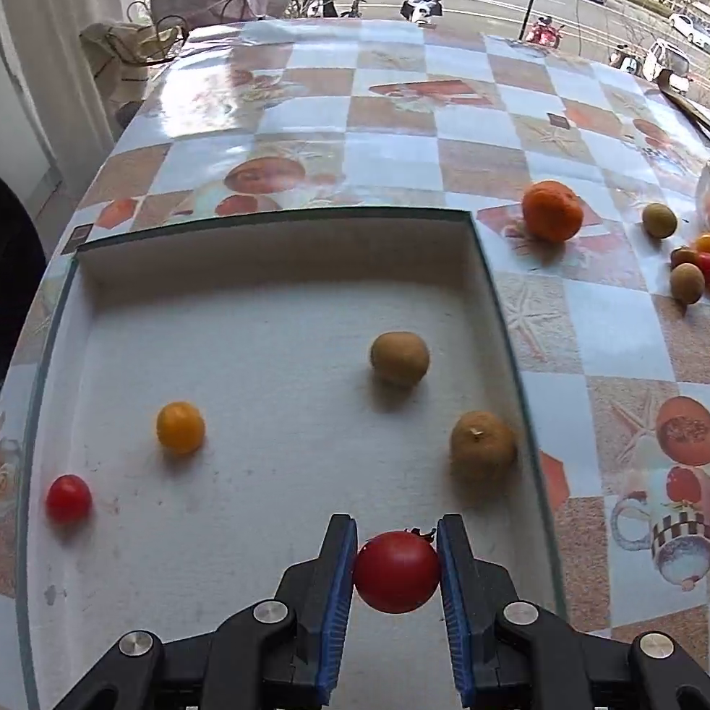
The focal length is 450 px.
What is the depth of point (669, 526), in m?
0.192
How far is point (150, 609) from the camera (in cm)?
15.1
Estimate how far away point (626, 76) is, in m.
0.377
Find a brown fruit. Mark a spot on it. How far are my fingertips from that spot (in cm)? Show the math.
Where the fingertips would meet: at (396, 529), depth ≈ 13.1 cm
Brown fruit: at (398, 354), depth ≈ 18.3 cm
Forward = object depth − fingertip depth = 18.3 − 13.1 = 5.2 cm
Right of the fingertips ≈ 0.1 cm
Down from the fingertips ≈ -5.9 cm
Straight-line distance = √(forward² + right² + down²) = √(5.2² + 0.1² + (-5.9)²) = 7.9 cm
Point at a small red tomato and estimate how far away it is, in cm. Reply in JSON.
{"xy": [69, 498], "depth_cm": 14.9}
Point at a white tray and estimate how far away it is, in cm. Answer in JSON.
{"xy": [249, 318], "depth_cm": 20.6}
